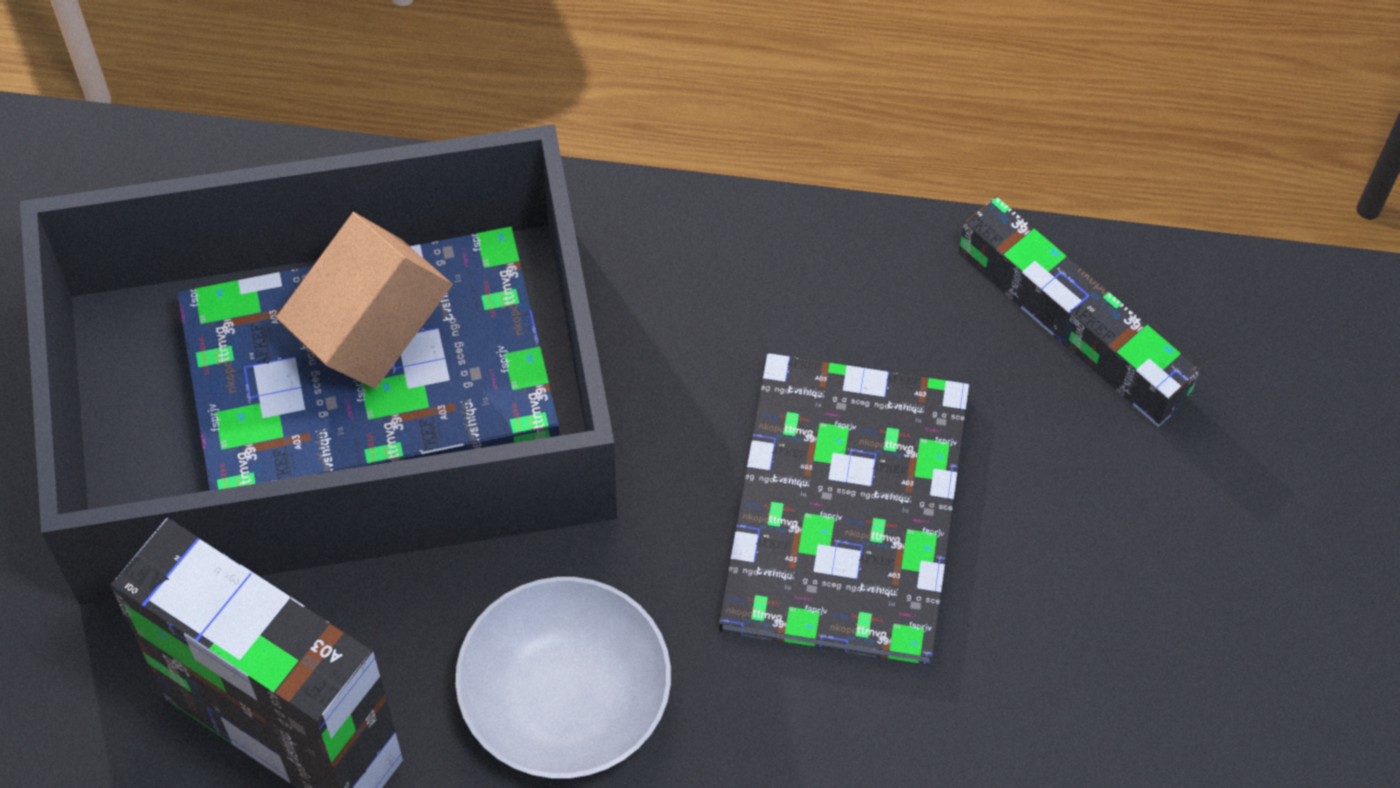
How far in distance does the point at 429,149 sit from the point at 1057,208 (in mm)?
1250

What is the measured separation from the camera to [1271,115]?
9.634 ft

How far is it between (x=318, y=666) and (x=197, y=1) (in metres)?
1.657

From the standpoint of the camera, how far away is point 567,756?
66.23 inches

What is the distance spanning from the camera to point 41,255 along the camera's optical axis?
5.709 ft

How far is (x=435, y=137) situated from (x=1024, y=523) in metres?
1.312

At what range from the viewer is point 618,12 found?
2.996m

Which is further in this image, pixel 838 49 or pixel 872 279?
pixel 838 49

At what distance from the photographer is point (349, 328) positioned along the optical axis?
1712 millimetres

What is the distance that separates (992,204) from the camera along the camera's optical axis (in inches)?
72.84

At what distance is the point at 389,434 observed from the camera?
69.40 inches

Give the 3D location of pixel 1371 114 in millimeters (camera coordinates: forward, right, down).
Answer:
(2939, 790, -329)

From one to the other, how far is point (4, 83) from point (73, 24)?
0.207 m

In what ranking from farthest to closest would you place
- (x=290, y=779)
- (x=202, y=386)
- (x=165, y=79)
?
(x=165, y=79), (x=202, y=386), (x=290, y=779)

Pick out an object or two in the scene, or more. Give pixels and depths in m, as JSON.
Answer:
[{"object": "book", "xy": [350, 421], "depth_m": 1.767}]

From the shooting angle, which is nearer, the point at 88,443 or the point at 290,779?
the point at 290,779

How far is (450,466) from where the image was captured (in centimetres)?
166.0

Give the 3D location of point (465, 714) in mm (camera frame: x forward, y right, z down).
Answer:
(1668, -157, 214)
